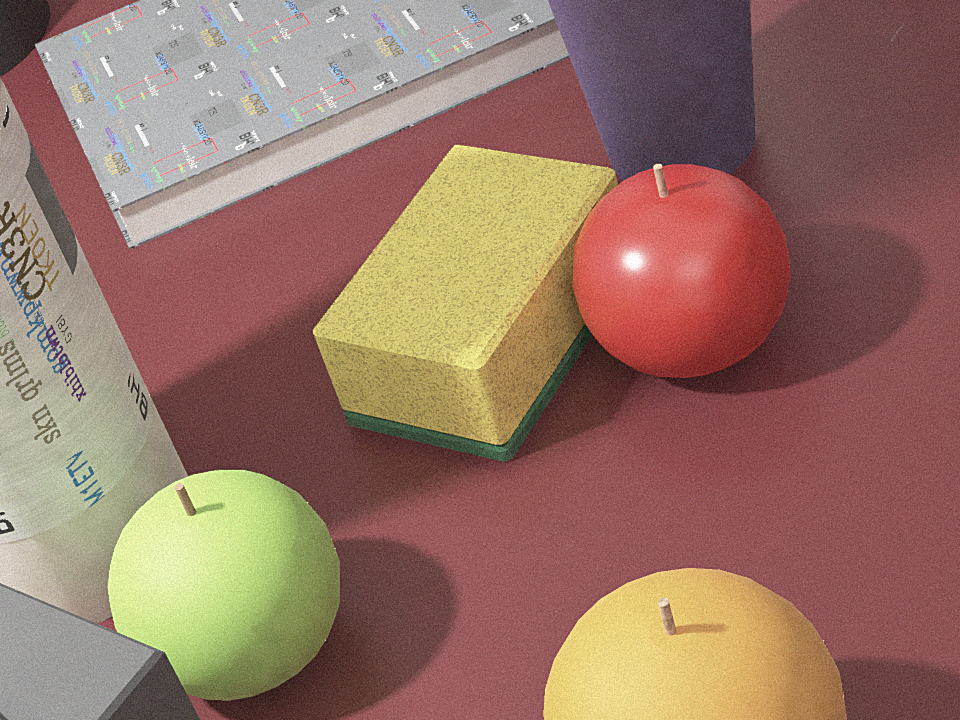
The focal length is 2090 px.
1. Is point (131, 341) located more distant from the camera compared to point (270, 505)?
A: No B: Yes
B
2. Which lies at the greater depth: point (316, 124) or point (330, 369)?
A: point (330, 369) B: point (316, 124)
B
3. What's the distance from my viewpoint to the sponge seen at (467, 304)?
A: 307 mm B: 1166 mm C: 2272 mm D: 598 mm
D
